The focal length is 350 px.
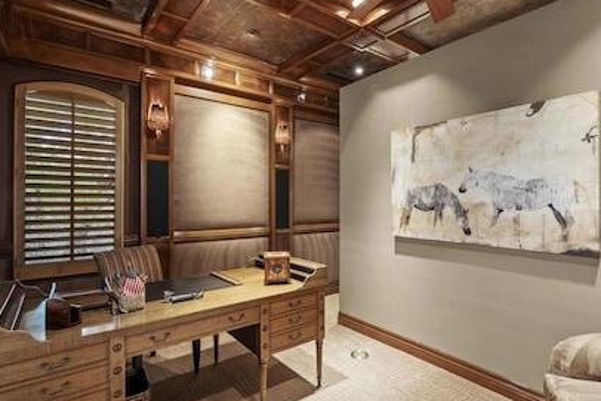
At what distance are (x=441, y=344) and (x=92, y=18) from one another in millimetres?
4549

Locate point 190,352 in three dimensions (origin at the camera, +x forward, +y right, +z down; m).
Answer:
(3.57, -1.06, 1.51)

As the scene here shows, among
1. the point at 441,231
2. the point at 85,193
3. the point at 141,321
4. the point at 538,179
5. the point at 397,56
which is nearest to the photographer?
the point at 141,321

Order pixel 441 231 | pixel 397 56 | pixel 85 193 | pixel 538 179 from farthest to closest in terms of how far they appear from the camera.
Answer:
1. pixel 397 56
2. pixel 85 193
3. pixel 441 231
4. pixel 538 179

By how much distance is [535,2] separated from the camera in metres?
3.15

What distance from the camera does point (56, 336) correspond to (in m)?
1.81

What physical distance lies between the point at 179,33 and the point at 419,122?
8.89 feet

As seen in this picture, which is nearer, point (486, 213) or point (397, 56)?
point (486, 213)

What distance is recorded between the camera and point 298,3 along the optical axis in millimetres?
3253

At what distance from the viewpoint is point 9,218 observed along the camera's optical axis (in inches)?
131

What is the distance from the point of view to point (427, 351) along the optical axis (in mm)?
3187

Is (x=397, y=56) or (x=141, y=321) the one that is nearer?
(x=141, y=321)

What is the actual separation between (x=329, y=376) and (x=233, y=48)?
386cm

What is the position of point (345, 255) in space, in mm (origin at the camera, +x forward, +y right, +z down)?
(4180, 570, 660)

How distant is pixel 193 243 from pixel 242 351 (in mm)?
1444

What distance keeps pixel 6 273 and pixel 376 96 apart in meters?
3.90

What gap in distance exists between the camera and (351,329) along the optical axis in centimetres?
406

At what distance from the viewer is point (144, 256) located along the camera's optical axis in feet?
10.4

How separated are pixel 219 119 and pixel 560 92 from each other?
3614 millimetres

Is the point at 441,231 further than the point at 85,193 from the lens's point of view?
No

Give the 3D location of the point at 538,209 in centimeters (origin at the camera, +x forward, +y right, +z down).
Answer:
(237, 172, 6)

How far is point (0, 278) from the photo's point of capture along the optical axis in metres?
3.31

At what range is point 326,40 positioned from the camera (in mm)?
4073
